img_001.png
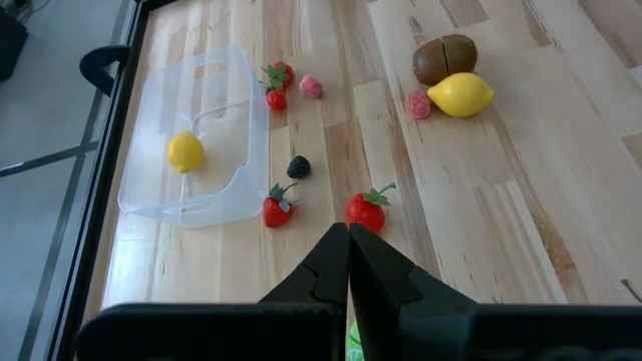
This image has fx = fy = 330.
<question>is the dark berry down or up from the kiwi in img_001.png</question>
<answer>Down.</answer>
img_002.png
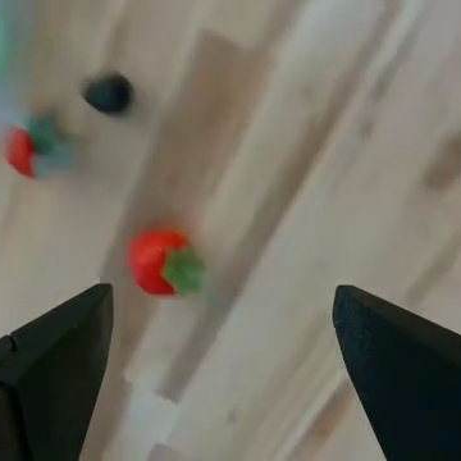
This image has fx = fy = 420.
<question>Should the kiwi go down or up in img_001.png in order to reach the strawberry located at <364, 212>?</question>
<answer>Down.</answer>
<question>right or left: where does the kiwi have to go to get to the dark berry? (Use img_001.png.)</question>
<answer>Left.</answer>
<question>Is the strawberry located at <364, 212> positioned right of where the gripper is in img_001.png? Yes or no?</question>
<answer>Yes.</answer>
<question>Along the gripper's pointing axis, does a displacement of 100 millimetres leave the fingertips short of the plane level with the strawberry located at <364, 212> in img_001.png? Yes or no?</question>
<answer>Yes.</answer>
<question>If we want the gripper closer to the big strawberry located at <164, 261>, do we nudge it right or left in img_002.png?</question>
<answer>Left.</answer>
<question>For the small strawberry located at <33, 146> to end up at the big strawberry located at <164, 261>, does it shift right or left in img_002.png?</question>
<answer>Right.</answer>
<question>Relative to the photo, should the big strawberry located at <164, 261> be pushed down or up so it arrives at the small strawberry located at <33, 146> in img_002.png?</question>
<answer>Up.</answer>
